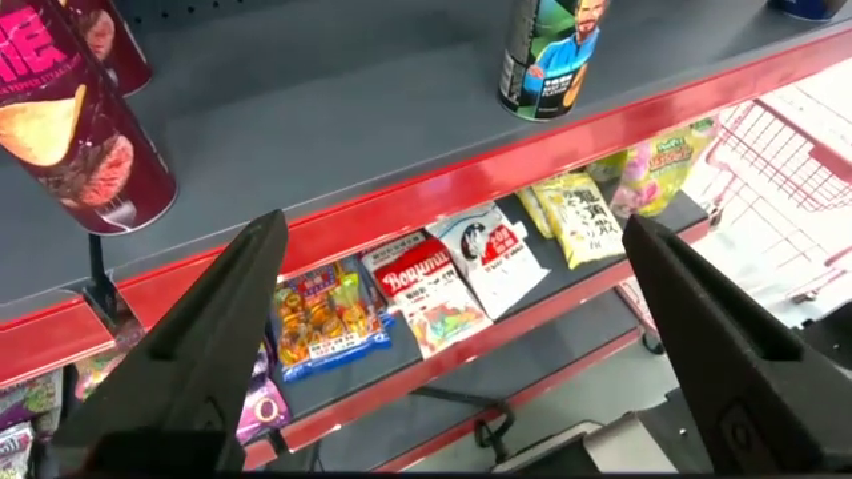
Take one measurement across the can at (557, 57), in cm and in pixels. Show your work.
Actual size ≈ 6.2 cm
Edge pixels: (506, 47), (587, 64)
Size in the image = √((587 - 506)² + (64 - 47)²) = 83 px
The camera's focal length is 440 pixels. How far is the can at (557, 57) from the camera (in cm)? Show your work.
Distance from the camera = focal length · actual size / size in the image = 440 · 6.2 / 83 = 32.9 cm
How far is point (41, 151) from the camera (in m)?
0.229
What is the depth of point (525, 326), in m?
0.743
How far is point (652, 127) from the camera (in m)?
0.402
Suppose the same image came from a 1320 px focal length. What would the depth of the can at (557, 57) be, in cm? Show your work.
Distance from the camera = focal length · actual size / size in the image = 1320 · 6.2 / 83 = 98.6 cm
